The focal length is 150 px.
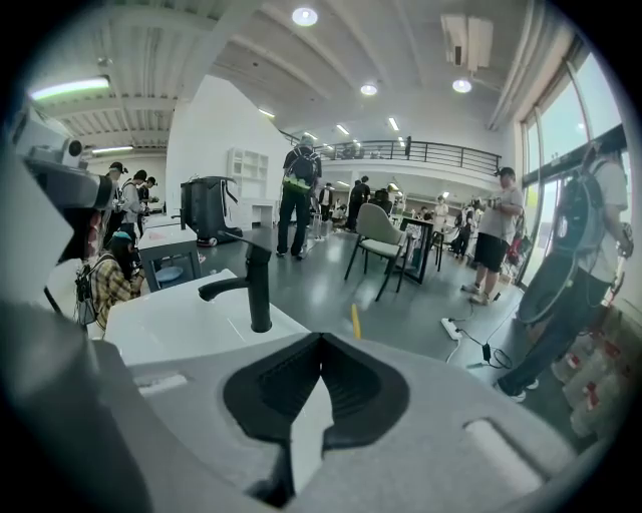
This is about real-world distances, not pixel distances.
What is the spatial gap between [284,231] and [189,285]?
1733 millimetres

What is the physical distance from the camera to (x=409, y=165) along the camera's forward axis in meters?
4.367

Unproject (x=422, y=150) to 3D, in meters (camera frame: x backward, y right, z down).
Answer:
(-4.113, 3.583, -3.829)

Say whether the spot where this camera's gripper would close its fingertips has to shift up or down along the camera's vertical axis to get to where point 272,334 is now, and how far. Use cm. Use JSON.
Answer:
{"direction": "down", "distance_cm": 10.5}

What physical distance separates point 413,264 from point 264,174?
4.020m

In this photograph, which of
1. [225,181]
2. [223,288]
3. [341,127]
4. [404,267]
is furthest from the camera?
[341,127]

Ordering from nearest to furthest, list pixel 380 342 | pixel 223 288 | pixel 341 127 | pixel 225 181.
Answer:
pixel 223 288 < pixel 380 342 < pixel 225 181 < pixel 341 127

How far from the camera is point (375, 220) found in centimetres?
112.4

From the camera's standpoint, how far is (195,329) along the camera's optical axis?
0.263 metres

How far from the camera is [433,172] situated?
4.039 m

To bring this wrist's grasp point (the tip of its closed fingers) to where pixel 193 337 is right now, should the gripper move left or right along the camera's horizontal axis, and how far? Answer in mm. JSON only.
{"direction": "left", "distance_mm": 273}

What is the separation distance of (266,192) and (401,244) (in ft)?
12.736

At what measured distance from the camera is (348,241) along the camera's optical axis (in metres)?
3.390

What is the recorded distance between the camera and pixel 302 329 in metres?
0.302

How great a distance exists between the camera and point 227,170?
2842 millimetres

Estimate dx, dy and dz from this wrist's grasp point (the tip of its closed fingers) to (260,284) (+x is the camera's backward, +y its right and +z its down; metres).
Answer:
(-0.145, -0.101, -0.007)

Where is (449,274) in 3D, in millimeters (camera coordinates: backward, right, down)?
(-2161, 2221, 280)

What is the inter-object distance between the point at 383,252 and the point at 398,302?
1.622 feet

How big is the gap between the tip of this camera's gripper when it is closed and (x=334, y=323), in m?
0.984

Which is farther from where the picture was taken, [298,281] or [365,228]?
[298,281]

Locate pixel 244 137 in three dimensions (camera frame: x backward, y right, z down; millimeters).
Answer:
(-2833, -1880, -2910)

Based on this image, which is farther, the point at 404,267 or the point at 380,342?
the point at 404,267

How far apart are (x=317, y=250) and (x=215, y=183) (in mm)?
1911

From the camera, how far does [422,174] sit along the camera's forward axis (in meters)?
4.255

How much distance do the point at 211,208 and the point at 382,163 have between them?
5.509 metres

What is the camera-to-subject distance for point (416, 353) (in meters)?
0.764
